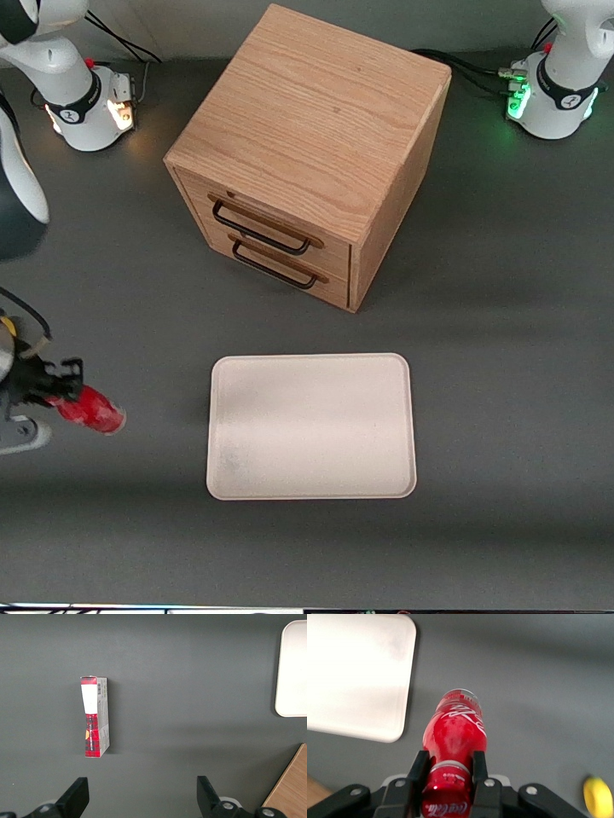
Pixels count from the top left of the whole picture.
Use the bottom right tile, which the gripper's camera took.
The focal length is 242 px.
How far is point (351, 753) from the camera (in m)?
0.53
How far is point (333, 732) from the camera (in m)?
0.53
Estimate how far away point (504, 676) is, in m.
0.51
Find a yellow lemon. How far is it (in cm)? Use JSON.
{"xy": [598, 799], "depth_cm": 48.3}
